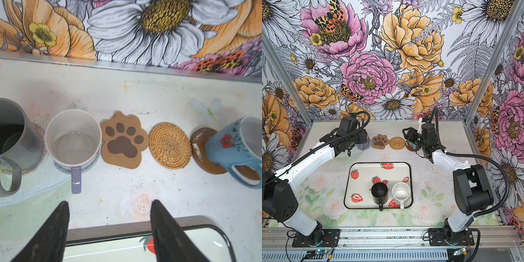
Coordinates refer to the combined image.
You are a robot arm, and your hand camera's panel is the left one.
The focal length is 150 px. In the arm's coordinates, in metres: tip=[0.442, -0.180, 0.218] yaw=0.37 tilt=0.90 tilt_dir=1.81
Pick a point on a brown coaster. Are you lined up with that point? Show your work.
Brown coaster: at (199, 145)
Going straight down, the gripper lands at: (91, 202)
Error right in the picture: about 0.257 m
Error up in the picture: about 0.114 m
Picture right, in the arm's axes = (cos(yaw), sin(yaw)) = (cos(0.37), sin(0.37)) = (0.932, 0.362)
Picture up, in the arm's axes = (-sin(yaw), cos(yaw)) = (-0.362, 0.932)
Move = error right * picture right + error up * picture up = 0.257 * (0.932, 0.362) + 0.114 * (-0.362, 0.932) = (0.198, 0.199) m
New position = tip + move = (0.442, -0.180) + (0.198, 0.199) = (0.640, 0.019) m
Distance to move = sqrt(0.198^2 + 0.199^2) = 0.281 m
Lined up (within 0.02 m)? 0.281 >= 0.02, so no
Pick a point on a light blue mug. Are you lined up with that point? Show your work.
Light blue mug: at (235, 145)
Going straight down, the gripper lands at: (91, 202)
Error right in the picture: about 0.251 m
Error up in the picture: about 0.086 m
Picture right, in the arm's axes = (cos(yaw), sin(yaw)) = (cos(0.37), sin(0.37)) = (0.932, 0.362)
Picture up, in the arm's axes = (-sin(yaw), cos(yaw)) = (-0.362, 0.932)
Move = error right * picture right + error up * picture up = 0.251 * (0.932, 0.362) + 0.086 * (-0.362, 0.932) = (0.203, 0.171) m
New position = tip + move = (0.442, -0.180) + (0.203, 0.171) = (0.645, -0.009) m
Distance to move = sqrt(0.203^2 + 0.171^2) = 0.265 m
Lined up (within 0.02 m)? 0.265 >= 0.02, so no
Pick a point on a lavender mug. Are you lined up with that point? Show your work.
Lavender mug: at (73, 136)
Going straight down, the gripper lands at: (91, 202)
Error right in the picture: about -0.044 m
Error up in the picture: about 0.120 m
Picture right, in the arm's axes = (cos(yaw), sin(yaw)) = (cos(0.37), sin(0.37)) = (0.932, 0.362)
Picture up, in the arm's axes = (-sin(yaw), cos(yaw)) = (-0.362, 0.932)
Move = error right * picture right + error up * picture up = -0.044 * (0.932, 0.362) + 0.120 * (-0.362, 0.932) = (-0.084, 0.096) m
New position = tip + move = (0.442, -0.180) + (-0.084, 0.096) = (0.358, -0.084) m
Distance to move = sqrt((-0.084)^2 + 0.096^2) = 0.128 m
Lined up (within 0.02 m)? 0.128 >= 0.02, so no
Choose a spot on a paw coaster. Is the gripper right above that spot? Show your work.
Paw coaster: at (123, 141)
Going straight down, the gripper lands at: (91, 202)
Error right in the picture: about 0.067 m
Error up in the picture: about 0.117 m
Picture right, in the arm's axes = (cos(yaw), sin(yaw)) = (cos(0.37), sin(0.37)) = (0.932, 0.362)
Picture up, in the arm's axes = (-sin(yaw), cos(yaw)) = (-0.362, 0.932)
Move = error right * picture right + error up * picture up = 0.067 * (0.932, 0.362) + 0.117 * (-0.362, 0.932) = (0.020, 0.133) m
New position = tip + move = (0.442, -0.180) + (0.020, 0.133) = (0.462, -0.047) m
Distance to move = sqrt(0.020^2 + 0.133^2) = 0.134 m
Lined up (within 0.02 m)? 0.134 >= 0.02, so no
